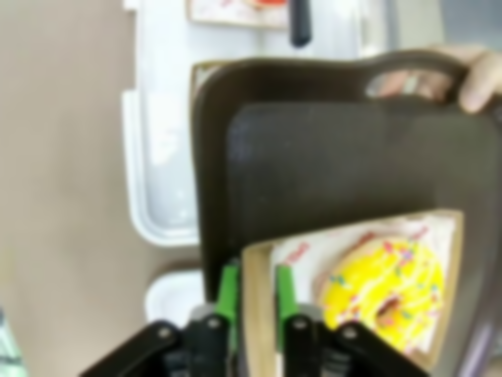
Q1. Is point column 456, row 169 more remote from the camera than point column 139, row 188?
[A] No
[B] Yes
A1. [A] No

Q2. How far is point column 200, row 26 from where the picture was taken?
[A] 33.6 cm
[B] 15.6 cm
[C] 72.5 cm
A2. [A] 33.6 cm

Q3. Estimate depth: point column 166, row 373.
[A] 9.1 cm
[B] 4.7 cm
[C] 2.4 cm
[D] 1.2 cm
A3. [A] 9.1 cm

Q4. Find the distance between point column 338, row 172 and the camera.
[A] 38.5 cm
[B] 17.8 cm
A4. [B] 17.8 cm

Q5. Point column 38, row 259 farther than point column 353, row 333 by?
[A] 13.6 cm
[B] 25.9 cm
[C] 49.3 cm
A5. [B] 25.9 cm

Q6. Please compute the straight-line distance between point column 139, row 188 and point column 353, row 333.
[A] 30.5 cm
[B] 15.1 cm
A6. [A] 30.5 cm

